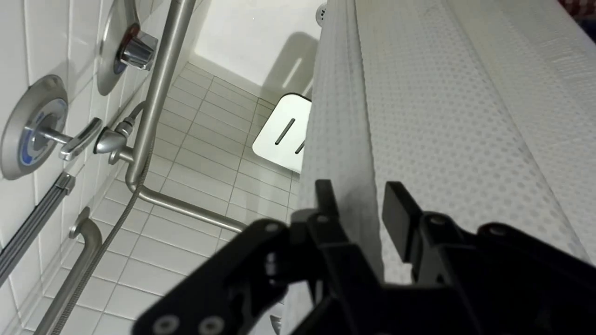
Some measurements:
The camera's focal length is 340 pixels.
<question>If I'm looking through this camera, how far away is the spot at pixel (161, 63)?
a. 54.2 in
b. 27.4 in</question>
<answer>b.</answer>
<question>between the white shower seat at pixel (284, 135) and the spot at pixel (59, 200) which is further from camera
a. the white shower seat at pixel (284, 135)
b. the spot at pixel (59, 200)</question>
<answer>a.</answer>
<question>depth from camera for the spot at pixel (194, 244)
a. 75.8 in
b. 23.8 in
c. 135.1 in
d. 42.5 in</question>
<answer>d.</answer>
